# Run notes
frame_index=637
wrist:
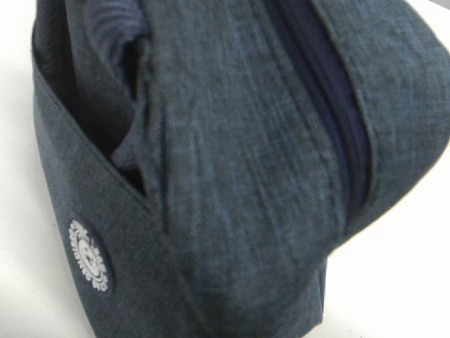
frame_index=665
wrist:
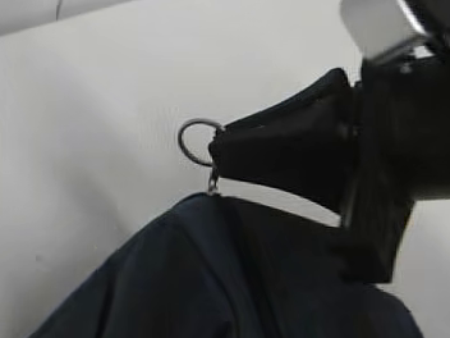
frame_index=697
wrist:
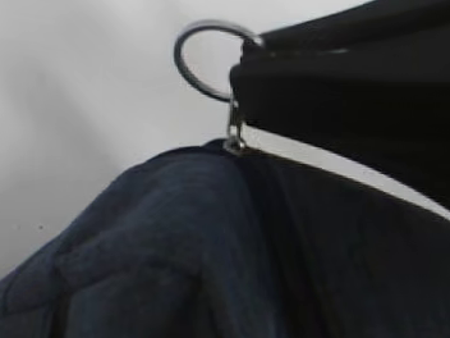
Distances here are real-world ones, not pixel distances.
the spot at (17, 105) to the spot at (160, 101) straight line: 8.2 centimetres.
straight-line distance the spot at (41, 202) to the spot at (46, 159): 2.4 centimetres.
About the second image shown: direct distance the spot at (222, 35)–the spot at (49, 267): 25.8 centimetres.
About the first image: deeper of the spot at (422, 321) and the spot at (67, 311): The spot at (422, 321).
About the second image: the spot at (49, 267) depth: 40.8 centimetres.
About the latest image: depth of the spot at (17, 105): 34.6 centimetres.
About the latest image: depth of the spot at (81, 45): 36.7 centimetres.
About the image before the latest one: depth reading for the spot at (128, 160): 46.0 centimetres.
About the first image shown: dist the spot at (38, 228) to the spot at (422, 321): 24.5 centimetres.
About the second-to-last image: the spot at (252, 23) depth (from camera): 58.0 centimetres.
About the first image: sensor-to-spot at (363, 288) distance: 22.4 centimetres.
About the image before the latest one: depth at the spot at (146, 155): 46.9 centimetres.
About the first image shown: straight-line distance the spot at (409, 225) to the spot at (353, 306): 7.7 centimetres.
